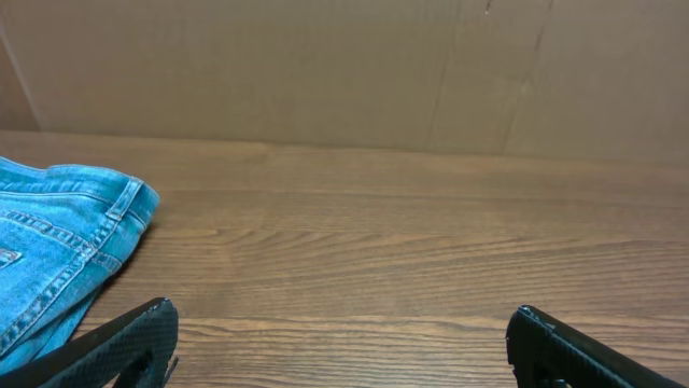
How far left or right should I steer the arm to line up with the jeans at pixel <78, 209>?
left 0.237 m
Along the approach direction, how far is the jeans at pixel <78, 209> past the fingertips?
about 0.199 m
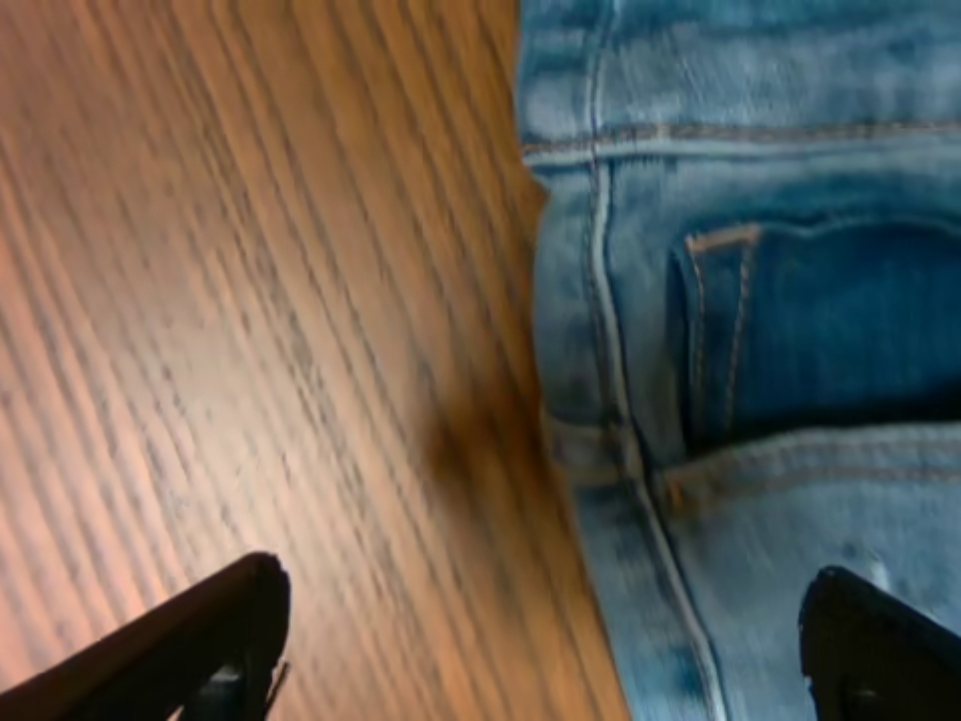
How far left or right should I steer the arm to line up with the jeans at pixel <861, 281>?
right 0.058 m
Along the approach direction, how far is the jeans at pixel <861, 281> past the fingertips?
about 0.042 m
